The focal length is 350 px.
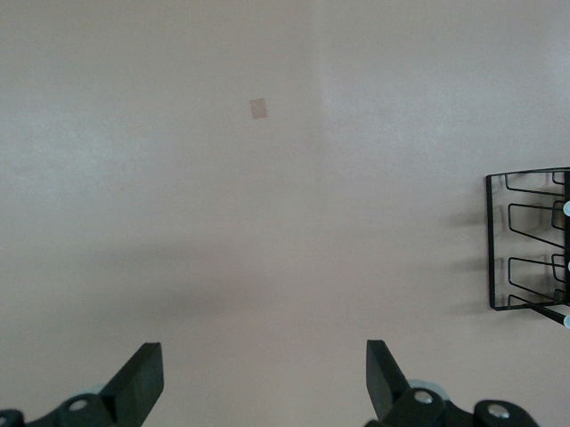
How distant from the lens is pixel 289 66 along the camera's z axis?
53.4cm

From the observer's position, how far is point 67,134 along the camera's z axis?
1.788ft

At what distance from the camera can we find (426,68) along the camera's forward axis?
0.535 m

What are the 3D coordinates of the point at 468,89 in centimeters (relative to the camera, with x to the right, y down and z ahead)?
(28.5, -20.2, 53.9)

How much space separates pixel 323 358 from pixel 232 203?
0.306m

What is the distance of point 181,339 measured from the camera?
0.584m

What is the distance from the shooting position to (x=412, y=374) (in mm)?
591

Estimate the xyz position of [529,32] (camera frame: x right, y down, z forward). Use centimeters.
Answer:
(37.3, -28.6, 52.9)

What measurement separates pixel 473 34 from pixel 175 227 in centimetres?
56.0

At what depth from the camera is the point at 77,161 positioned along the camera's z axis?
0.550 metres

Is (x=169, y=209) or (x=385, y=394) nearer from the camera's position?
(x=385, y=394)

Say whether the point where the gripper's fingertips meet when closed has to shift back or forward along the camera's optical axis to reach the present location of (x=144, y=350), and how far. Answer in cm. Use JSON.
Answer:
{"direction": "back", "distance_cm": 2.4}

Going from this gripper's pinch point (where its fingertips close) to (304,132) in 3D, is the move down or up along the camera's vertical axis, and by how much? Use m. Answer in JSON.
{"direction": "up", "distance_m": 0.197}

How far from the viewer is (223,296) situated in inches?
22.66

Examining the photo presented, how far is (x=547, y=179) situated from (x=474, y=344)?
299 mm

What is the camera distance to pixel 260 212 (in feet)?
1.836

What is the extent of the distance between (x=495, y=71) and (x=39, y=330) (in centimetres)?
85.9

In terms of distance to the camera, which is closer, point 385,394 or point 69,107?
point 385,394

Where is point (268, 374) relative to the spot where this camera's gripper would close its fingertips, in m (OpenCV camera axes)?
(-0.023, 0.208, 0.427)

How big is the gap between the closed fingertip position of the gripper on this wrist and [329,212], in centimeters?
40.9

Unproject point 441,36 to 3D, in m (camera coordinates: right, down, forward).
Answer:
(0.238, -0.280, 0.530)

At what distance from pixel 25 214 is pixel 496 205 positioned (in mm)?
770

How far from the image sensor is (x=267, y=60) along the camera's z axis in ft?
1.750

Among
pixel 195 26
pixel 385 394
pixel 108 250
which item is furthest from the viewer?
pixel 108 250

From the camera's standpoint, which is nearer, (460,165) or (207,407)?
(460,165)

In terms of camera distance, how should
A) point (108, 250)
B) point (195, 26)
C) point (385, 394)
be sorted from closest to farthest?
point (385, 394) → point (195, 26) → point (108, 250)

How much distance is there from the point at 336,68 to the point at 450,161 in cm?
23.4
